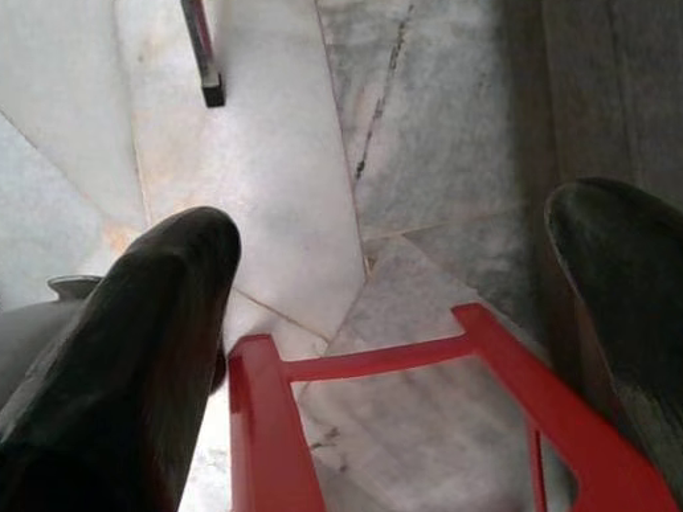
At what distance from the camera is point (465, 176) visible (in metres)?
0.656

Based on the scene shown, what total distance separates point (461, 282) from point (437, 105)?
0.714 ft

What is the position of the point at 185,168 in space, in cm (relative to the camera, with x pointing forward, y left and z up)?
(60.8, 17.9, 10.0)

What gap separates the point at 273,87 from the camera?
0.610 metres

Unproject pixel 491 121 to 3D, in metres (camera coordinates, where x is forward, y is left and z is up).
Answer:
(0.651, -0.182, 0.164)

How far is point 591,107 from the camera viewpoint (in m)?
0.403

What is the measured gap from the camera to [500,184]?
66.2cm

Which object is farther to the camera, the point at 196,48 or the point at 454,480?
the point at 454,480

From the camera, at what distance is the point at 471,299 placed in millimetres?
673

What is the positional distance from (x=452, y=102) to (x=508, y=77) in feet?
0.252

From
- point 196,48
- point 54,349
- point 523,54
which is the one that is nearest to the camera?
point 54,349

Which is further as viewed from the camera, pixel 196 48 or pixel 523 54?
pixel 523 54

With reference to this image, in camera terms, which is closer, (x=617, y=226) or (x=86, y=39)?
(x=617, y=226)

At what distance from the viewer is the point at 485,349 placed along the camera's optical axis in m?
0.543

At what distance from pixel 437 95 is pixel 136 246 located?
23.86 inches

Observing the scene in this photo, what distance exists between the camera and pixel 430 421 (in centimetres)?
68.4

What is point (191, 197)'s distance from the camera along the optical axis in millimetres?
614

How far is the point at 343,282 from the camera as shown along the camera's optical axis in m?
0.653

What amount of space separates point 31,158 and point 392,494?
1.934 feet

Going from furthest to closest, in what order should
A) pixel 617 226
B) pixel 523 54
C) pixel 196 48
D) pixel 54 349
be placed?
1. pixel 523 54
2. pixel 196 48
3. pixel 617 226
4. pixel 54 349

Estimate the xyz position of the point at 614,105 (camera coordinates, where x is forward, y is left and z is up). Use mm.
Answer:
(374, -190, 105)

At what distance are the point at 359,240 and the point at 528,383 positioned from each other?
260mm

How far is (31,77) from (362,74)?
1.222 feet
